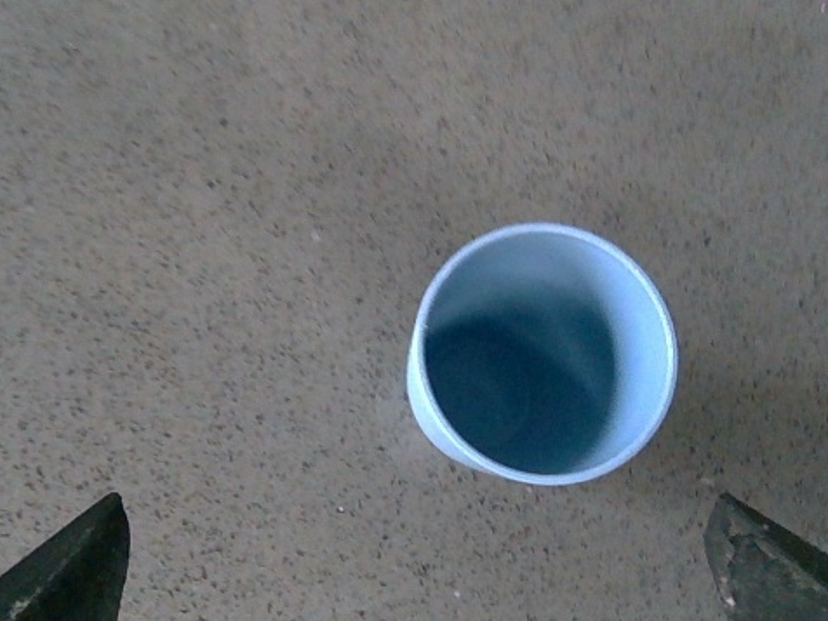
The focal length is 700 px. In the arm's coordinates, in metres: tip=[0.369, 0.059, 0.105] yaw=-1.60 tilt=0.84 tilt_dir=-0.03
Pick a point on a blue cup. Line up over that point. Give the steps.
Blue cup: pixel (541, 353)
Spot straight below the gripper: (355, 573)
Gap right in the picture ≈ 0.075 m
Gap up in the picture ≈ 0.089 m
Picture right, in the arm's axes = (cos(yaw), sin(yaw)) = (cos(-1.60), sin(-1.60)) = (-0.029, -1.000)
Picture up, in the arm's axes = (-sin(yaw), cos(yaw)) = (1.000, -0.029)
Move = gap right · picture right + gap up · picture up = 0.075 · (-0.029, -1.000) + 0.089 · (1.000, -0.029) = (0.087, -0.078) m
Target = tip + move = (0.369, 0.059) + (0.087, -0.078) = (0.456, -0.019) m
Distance to move = √(0.087² + (-0.078)²) = 0.117 m
Lined up before the move (within 0.02 m)? 0.117 ≥ 0.02, so no
